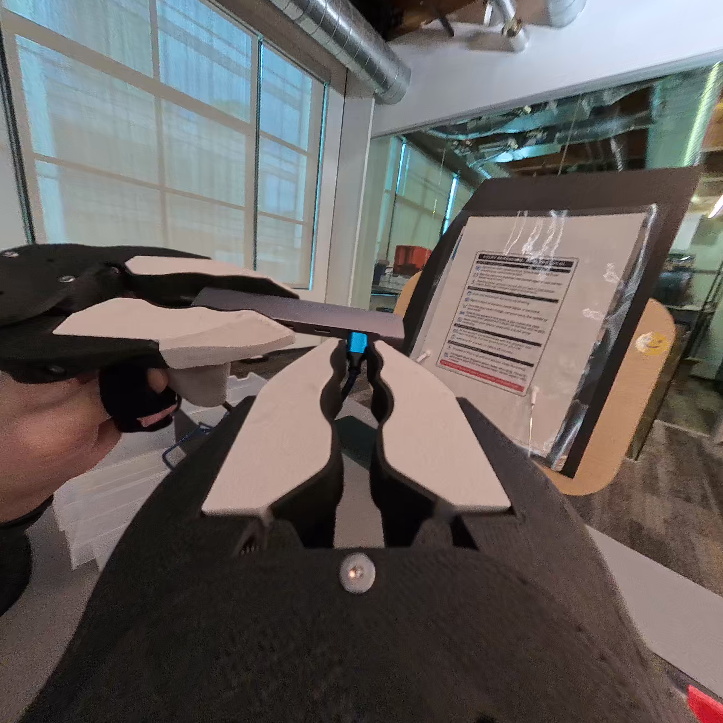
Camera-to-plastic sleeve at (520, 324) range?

approx. 39.2 centimeters

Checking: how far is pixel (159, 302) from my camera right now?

approx. 16.2 centimeters

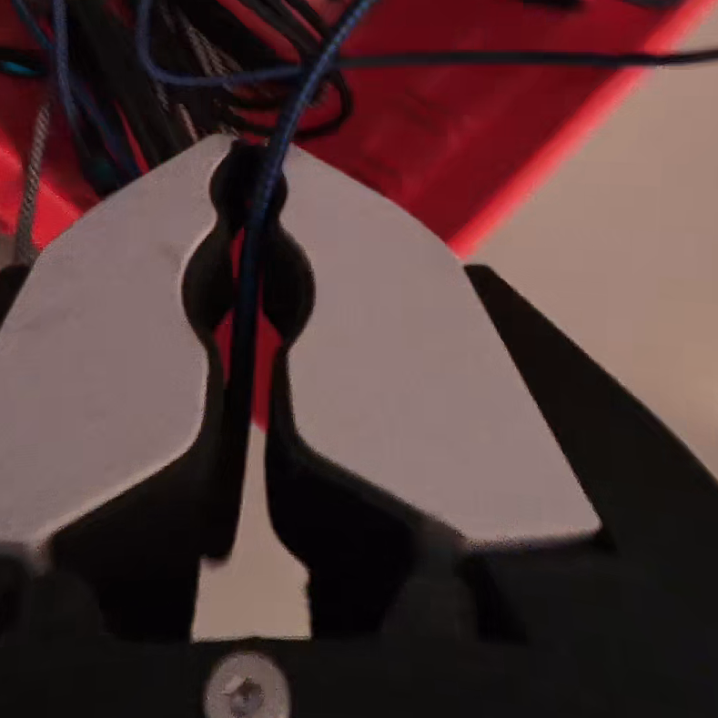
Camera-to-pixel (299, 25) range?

approx. 19.1 centimeters

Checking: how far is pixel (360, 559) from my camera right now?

approx. 7.7 centimeters

